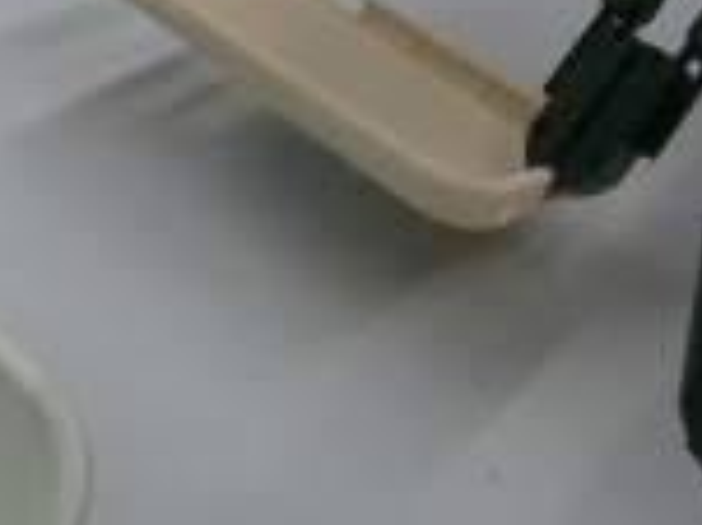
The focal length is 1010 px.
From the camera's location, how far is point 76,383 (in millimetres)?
224

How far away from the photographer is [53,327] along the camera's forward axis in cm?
23.6

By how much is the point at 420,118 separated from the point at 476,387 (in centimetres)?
7.5

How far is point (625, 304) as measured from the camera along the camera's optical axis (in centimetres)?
27.7

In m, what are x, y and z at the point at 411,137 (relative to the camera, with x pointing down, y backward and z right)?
(-0.033, -0.263, 0.015)

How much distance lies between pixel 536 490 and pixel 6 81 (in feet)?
0.679

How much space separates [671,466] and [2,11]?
267 mm

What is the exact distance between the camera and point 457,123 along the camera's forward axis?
282 mm

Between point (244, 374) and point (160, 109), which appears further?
point (160, 109)

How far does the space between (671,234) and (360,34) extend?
108 millimetres

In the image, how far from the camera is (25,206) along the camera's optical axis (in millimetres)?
269

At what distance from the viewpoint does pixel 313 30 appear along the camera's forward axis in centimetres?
29.9

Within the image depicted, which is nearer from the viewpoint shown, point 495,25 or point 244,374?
point 244,374

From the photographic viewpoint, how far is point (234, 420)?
22.5 centimetres

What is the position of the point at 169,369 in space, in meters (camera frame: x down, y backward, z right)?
(0.025, -0.233, -0.042)

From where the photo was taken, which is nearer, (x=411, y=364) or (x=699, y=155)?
(x=411, y=364)

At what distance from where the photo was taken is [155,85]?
326mm

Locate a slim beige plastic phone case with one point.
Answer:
[290, 44]
